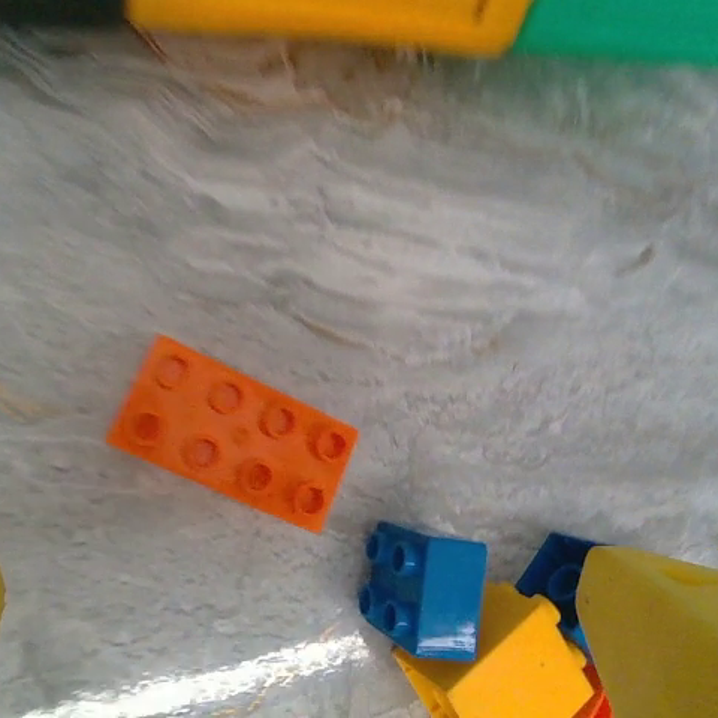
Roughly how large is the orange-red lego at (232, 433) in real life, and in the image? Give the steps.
Real size: about 6.2 cm
Edges: (134, 388), (338, 483)
Size in pixels = sqrt((338 - 134)^2 + (483 - 388)^2) = 225 px
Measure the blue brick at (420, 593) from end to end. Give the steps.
Real size: about 3.1 cm
Edges: (413, 654), (428, 535)
Size in pixels = sqrt((428 - 413)^2 + (654 - 535)^2) = 120 px
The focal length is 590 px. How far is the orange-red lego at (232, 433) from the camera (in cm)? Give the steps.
Depth = focal length * real size / size in pixels = 590 * 6.2 / 225 = 16.3 cm
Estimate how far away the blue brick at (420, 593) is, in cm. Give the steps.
Depth = focal length * real size / size in pixels = 590 * 3.1 / 120 = 15.2 cm
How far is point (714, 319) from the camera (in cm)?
24.0
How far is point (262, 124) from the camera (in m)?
0.191
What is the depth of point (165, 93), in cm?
18.3
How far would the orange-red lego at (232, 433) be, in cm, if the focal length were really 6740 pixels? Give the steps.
Depth = focal length * real size / size in pixels = 6740 * 6.2 / 225 = 185.7 cm
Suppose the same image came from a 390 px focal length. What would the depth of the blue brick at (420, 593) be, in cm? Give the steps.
Depth = focal length * real size / size in pixels = 390 * 3.1 / 120 = 10.1 cm
